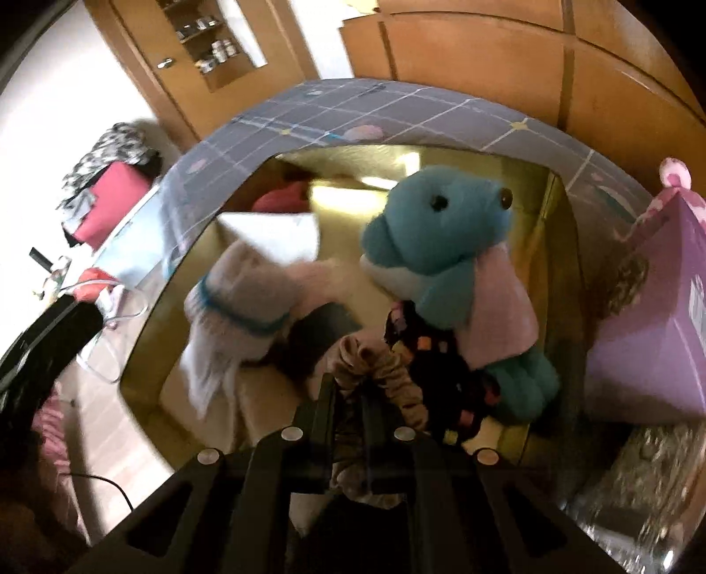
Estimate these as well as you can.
Where along the depth axis is the spot at pixel column 331, row 394, counting from the camera, in mm? Just the number.
Answer: 98
Let me know the depth of the spot at pixel column 225, row 116. Report lengths in mm. Just the number.
Answer: 1218
Tell me the distance between the camera and the spot at pixel column 267, row 464. Report lengths in mm. Just the number.
Answer: 62
Report the depth value at the spot at pixel column 404, row 190. Report lengths in mm. Just the number.
Answer: 130
Estimate the distance between the camera and the spot at pixel column 355, row 102. Report lengths in mm. Just the number.
Answer: 394
Depth difference? the spot at pixel column 366, row 220 vs. the spot at pixel column 545, row 480. Report lengths in mm. Just the number.
Answer: 152
How far is the spot at pixel column 267, row 464 from the spot at pixel column 355, row 102, in mm? Just the number.
Answer: 536
The spot at pixel column 404, row 190 and the spot at pixel column 545, row 480: distance, in mm? Just the number.
Answer: 157
